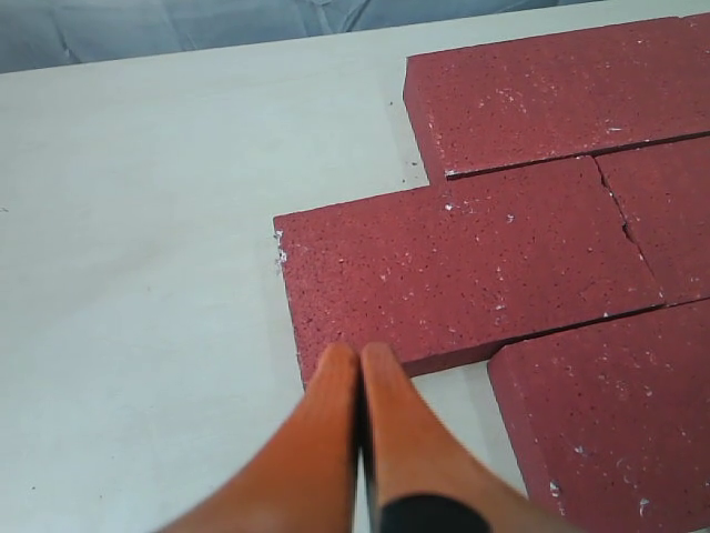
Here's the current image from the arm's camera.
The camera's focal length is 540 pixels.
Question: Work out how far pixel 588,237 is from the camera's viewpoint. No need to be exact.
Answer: That's 37 cm.

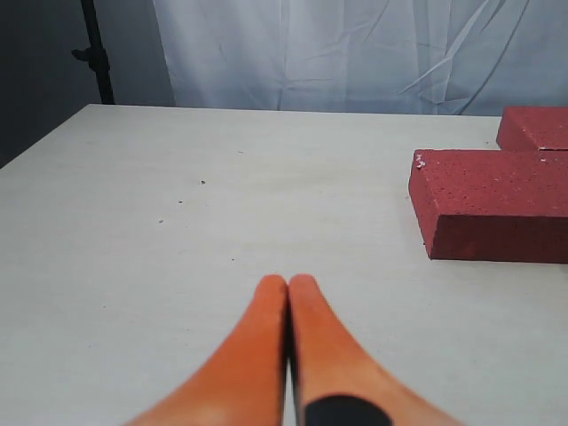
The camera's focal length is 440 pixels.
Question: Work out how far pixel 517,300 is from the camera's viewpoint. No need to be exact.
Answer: That's 35 cm.

